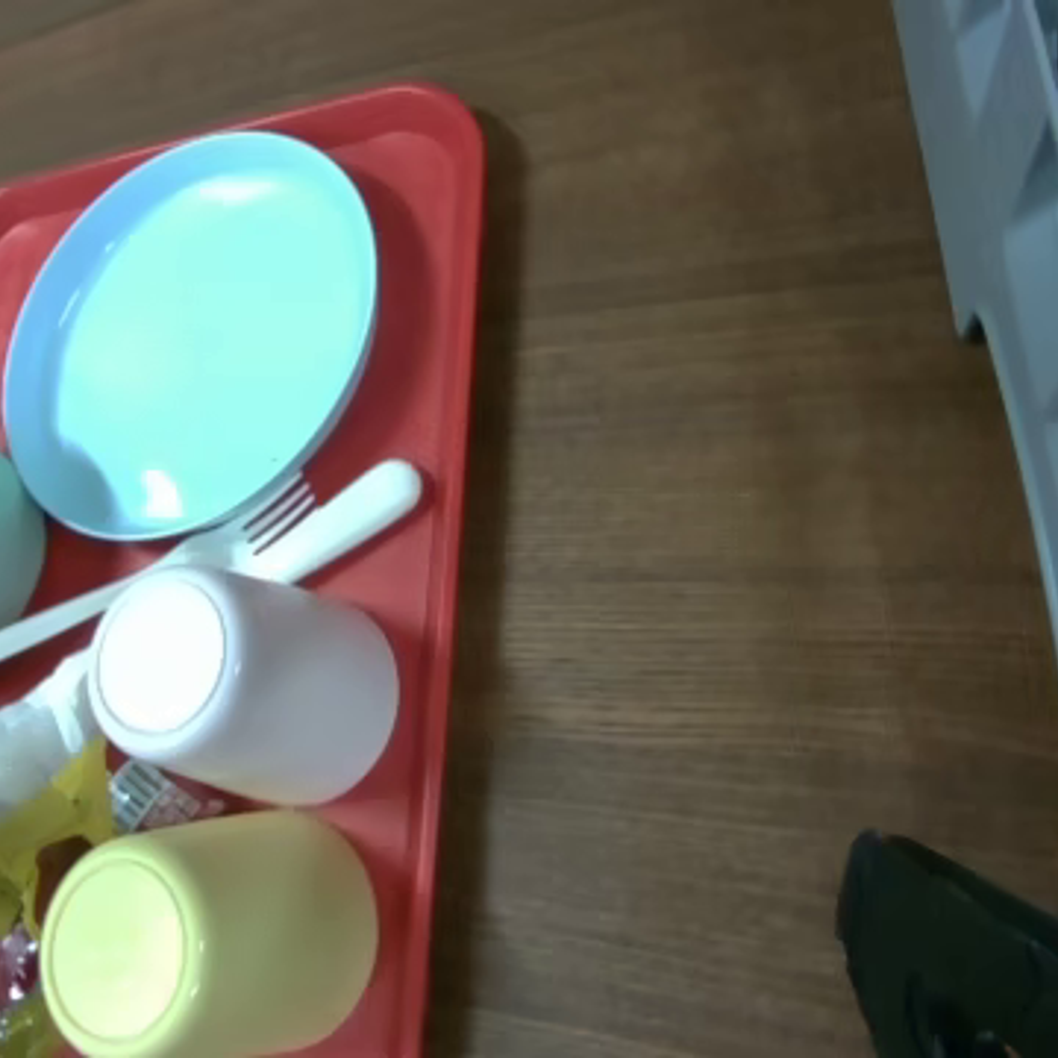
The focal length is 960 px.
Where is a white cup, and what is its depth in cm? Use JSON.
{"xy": [239, 674], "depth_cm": 25.7}
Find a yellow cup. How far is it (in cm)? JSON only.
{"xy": [213, 921], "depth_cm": 24.3}
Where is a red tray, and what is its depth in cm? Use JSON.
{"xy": [395, 133], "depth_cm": 40.2}
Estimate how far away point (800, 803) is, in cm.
27.0
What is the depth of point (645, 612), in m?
0.304
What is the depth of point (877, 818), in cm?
26.2
